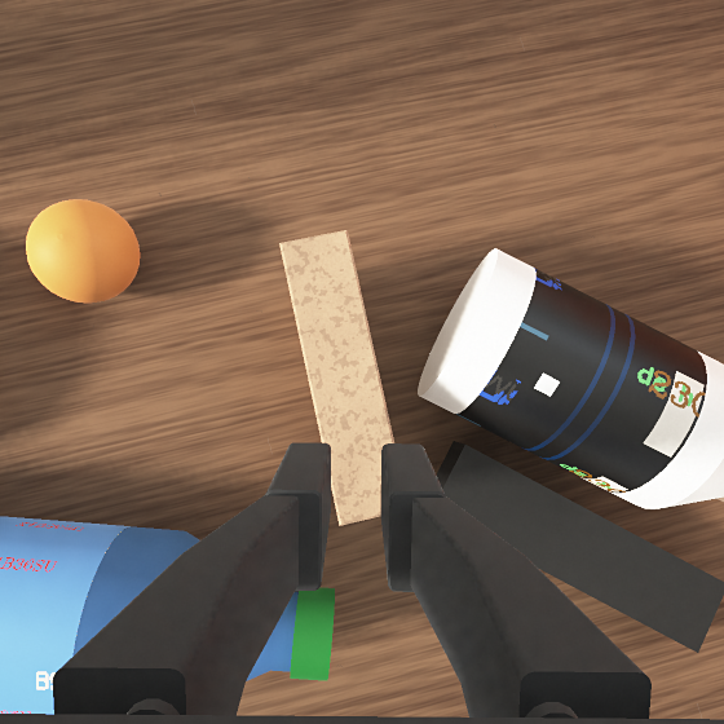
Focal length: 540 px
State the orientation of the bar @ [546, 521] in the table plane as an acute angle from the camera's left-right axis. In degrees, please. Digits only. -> 28
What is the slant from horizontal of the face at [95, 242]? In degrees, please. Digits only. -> 34
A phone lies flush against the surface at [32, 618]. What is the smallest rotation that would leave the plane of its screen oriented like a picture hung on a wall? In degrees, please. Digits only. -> 72
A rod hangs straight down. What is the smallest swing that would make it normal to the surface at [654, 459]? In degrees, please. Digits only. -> 33
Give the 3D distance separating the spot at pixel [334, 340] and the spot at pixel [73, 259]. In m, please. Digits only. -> 0.102
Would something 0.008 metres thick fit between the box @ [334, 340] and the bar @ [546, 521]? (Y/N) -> Y
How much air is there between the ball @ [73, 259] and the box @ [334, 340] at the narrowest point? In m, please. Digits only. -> 0.060
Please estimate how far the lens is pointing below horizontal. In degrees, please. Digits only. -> 85
